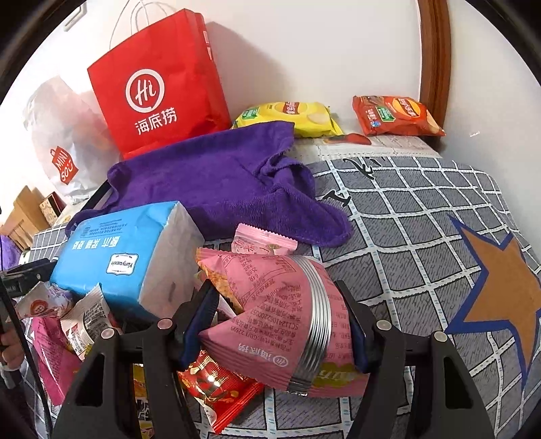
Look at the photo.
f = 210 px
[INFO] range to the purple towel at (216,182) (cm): 25
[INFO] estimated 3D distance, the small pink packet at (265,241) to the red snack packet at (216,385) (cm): 11
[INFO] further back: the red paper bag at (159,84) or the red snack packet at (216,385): red paper bag
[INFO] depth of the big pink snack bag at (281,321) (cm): 7
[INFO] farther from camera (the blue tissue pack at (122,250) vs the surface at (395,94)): surface at (395,94)
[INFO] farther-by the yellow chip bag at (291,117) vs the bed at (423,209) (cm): 14
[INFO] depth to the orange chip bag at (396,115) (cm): 31
